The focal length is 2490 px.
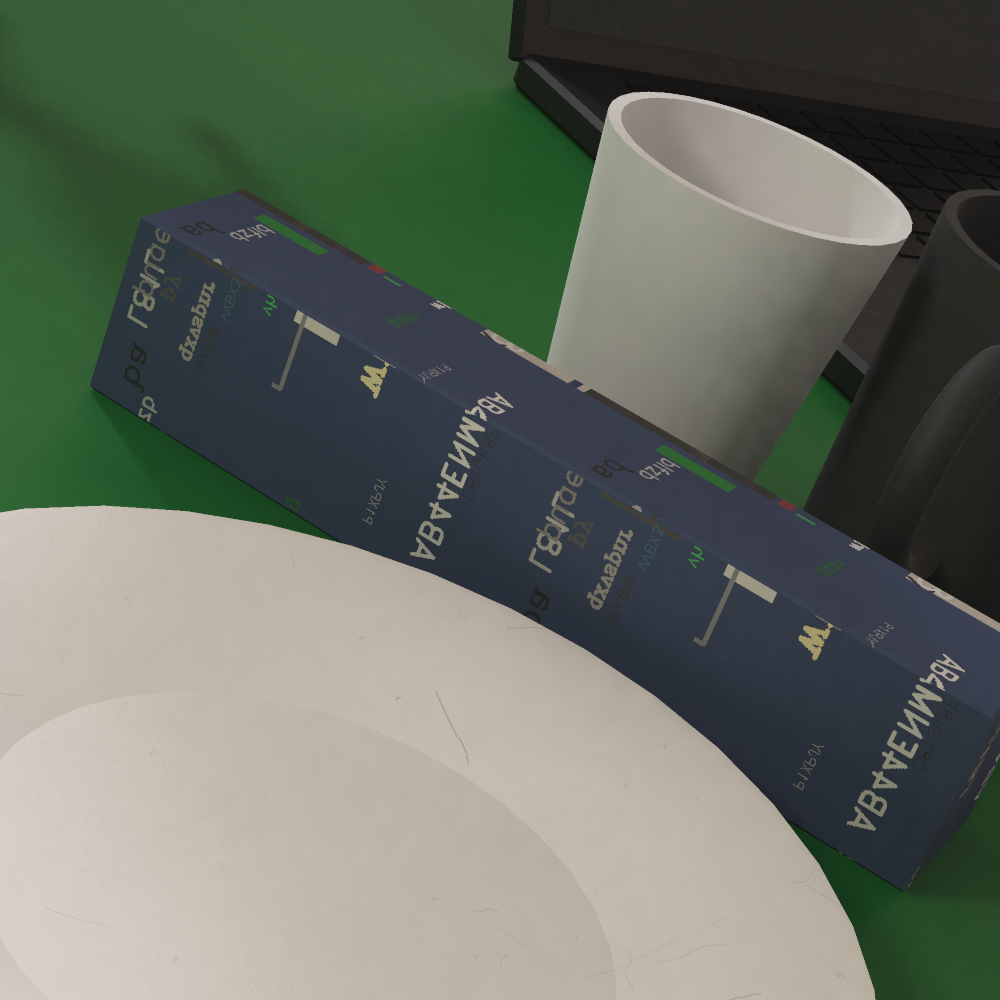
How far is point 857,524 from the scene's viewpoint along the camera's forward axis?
57.0 cm

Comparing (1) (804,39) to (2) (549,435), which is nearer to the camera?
(2) (549,435)

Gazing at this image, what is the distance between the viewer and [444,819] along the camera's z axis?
43.7 centimetres

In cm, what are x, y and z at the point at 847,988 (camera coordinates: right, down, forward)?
(5.8, 8.1, 41.4)

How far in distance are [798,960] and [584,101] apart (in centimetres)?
42.7

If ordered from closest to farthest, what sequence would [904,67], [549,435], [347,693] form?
[347,693] < [549,435] < [904,67]

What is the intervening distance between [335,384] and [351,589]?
0.171 feet

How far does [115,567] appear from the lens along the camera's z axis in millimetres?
454

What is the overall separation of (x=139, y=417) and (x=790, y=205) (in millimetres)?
164

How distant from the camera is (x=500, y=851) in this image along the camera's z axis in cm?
43.5

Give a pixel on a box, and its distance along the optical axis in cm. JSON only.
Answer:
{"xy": [564, 520], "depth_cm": 49.0}

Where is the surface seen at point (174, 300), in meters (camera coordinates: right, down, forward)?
(-0.068, -0.042, 0.521)

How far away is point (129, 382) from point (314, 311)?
0.050 metres

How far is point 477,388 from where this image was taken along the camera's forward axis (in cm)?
50.3

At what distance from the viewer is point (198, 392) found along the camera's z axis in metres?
0.525

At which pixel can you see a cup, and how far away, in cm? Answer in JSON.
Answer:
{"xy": [717, 273], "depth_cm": 53.1}

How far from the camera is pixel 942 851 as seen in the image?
495mm

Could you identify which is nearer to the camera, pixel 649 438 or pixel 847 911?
pixel 847 911

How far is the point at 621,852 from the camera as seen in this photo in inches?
17.34
